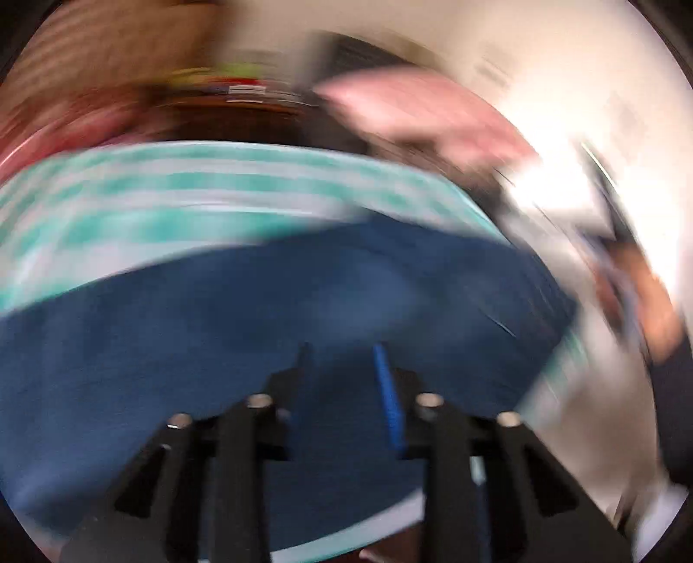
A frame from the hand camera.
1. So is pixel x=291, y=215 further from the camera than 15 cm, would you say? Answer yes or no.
yes
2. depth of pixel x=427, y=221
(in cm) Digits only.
43.6
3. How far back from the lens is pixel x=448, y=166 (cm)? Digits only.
82.7
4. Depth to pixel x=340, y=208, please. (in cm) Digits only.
37.1
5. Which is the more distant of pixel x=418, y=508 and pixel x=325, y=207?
pixel x=325, y=207
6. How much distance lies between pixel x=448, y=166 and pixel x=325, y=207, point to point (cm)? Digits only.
68.4
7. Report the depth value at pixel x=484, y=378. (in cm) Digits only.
21.9
